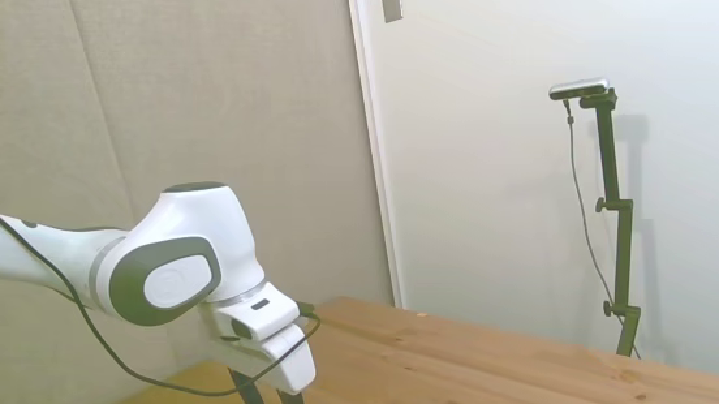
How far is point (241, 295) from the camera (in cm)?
60.0
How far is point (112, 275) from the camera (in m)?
0.503
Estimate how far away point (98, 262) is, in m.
0.529
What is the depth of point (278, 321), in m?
0.588
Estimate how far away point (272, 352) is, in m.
0.583
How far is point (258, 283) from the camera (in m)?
0.617
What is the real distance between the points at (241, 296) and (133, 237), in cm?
13.2
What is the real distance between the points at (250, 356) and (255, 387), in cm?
10.5
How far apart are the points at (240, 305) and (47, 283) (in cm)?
19.7
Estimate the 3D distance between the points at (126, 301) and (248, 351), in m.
0.176
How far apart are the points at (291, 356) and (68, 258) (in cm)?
26.2
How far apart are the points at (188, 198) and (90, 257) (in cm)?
11.8
